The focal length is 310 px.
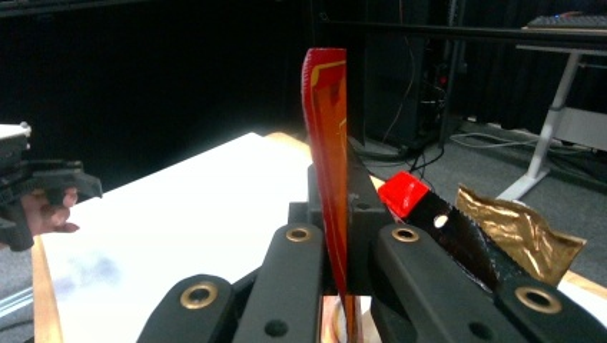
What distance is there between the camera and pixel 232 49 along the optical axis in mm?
1404

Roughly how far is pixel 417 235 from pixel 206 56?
4.698ft

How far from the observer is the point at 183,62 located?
1281 mm

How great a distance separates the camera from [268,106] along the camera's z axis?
1.674 meters

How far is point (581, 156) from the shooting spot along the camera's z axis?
1658 mm

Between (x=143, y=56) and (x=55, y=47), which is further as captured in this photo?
(x=143, y=56)

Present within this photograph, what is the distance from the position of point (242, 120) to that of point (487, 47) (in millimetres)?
1552

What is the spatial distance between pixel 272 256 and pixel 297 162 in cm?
63.6

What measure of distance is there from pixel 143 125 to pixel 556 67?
212.1cm

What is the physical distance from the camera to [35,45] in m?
0.971

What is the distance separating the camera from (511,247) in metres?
0.243

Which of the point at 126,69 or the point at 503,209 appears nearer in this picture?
the point at 503,209

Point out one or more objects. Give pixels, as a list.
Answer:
- bag (325,107)

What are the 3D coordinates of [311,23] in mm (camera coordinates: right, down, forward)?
(43, -728, 1529)

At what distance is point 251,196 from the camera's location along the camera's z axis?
60.4 centimetres

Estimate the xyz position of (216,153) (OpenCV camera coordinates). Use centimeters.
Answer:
(-21.1, -4.3, 76.4)

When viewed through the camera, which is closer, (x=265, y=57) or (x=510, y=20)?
(x=265, y=57)

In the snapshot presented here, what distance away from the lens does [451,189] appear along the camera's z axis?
5.209 feet
